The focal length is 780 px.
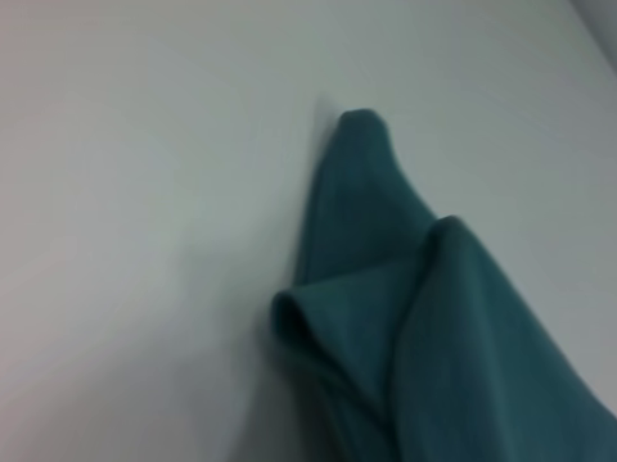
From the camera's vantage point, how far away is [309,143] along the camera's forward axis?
0.984 feet

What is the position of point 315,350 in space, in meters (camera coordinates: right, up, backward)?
(0.002, -0.038, -0.247)

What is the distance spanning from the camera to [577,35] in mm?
834

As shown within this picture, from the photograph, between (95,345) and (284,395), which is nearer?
(95,345)

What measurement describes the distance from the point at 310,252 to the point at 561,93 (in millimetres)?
467

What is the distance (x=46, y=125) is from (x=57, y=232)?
31 mm

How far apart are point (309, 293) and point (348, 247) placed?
0.153 feet

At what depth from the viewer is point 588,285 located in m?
0.501

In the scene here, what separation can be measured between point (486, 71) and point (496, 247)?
16.7 centimetres

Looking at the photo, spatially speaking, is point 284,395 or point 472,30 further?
point 472,30

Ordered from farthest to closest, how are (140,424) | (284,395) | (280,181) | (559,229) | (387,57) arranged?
(559,229)
(387,57)
(280,181)
(284,395)
(140,424)

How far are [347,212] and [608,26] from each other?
2.343 ft

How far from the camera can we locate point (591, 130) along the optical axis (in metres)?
0.698

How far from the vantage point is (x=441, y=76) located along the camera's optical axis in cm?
45.0

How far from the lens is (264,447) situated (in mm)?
214

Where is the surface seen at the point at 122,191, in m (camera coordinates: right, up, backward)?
(-0.050, 0.011, -0.213)

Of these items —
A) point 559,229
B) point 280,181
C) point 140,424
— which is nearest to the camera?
point 140,424

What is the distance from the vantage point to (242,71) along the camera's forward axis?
28.3cm

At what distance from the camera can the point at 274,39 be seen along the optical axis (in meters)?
0.312

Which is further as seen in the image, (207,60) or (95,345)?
(207,60)

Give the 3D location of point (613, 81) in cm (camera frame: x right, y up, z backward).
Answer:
(34.1, 16.8, -88.6)

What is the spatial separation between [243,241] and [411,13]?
0.259 meters

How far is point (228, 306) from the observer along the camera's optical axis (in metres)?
0.226
